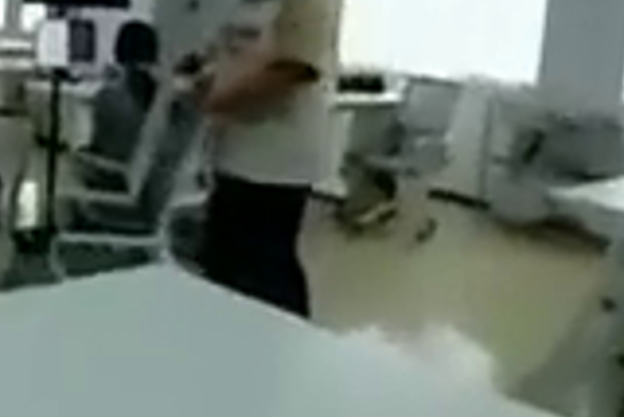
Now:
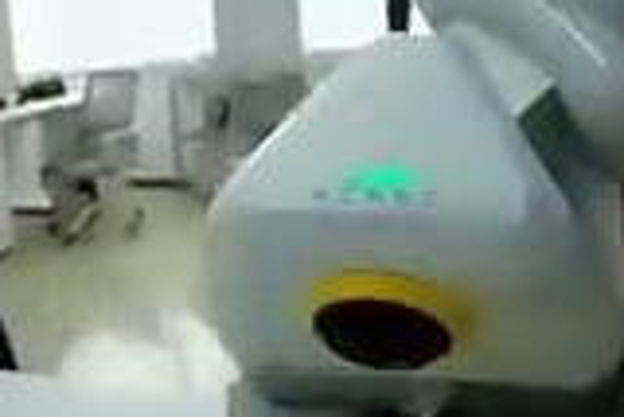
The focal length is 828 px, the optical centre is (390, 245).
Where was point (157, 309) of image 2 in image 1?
[425, 317]
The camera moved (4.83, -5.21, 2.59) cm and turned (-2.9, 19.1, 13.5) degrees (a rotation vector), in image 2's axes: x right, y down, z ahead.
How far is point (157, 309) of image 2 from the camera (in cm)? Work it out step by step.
Same point in image 1: (425, 317)
Lens distortion: too large to triangulate
Estimated depth ≈ 351.4 cm
